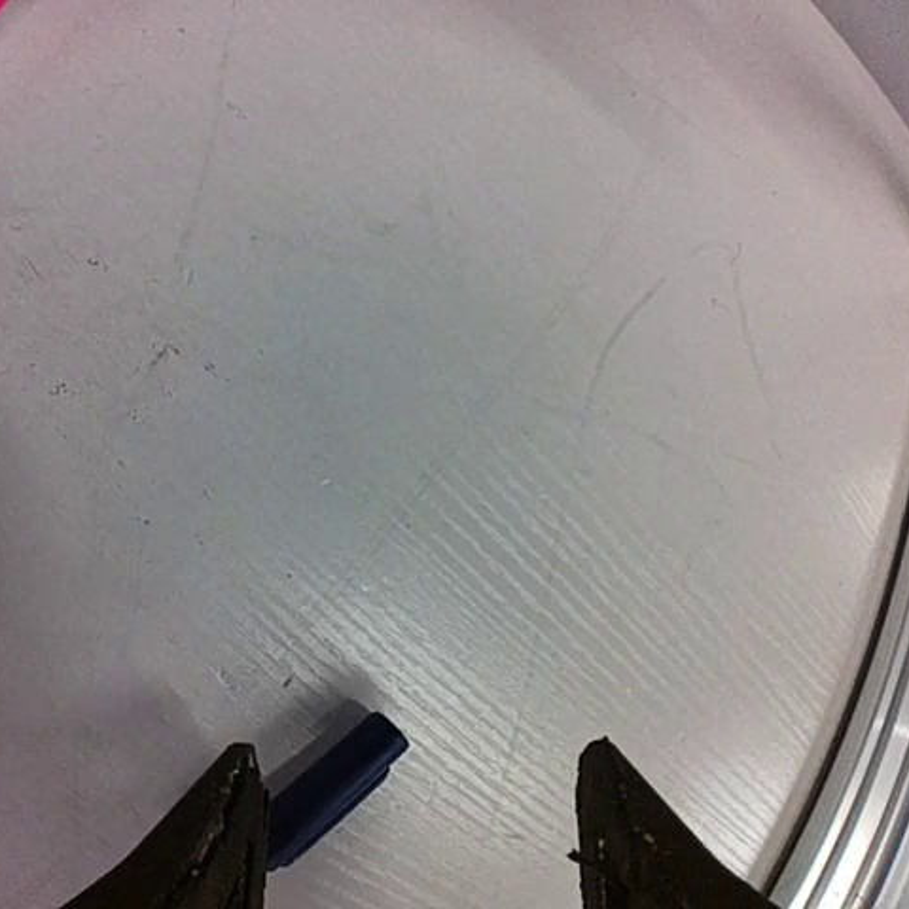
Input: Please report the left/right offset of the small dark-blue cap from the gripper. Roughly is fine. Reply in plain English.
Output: The left/right gap between the gripper fingers and the small dark-blue cap measures 0.02 metres to the left.
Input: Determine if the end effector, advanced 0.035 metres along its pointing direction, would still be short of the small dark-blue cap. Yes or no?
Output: no
